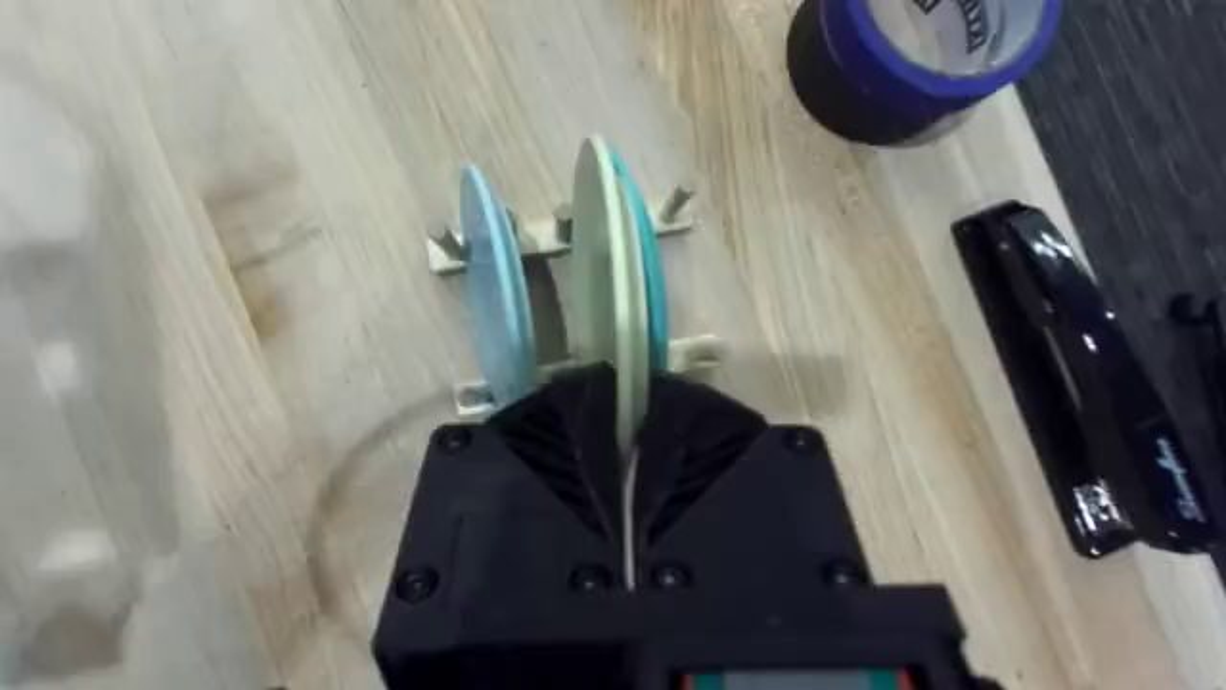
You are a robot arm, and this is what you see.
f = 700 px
What's the black stapler near (1117, 468)'s width in cm? Answer in JSON.
Answer:
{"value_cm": 5.9}
Estimate the camera's range to the black stapler near (1117, 468). In cm, please. Answer in JSON.
Answer:
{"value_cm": 31.8}
I need the length of the black stapler near (1117, 468). In cm, please. Answer in JSON.
Answer:
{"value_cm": 16.7}
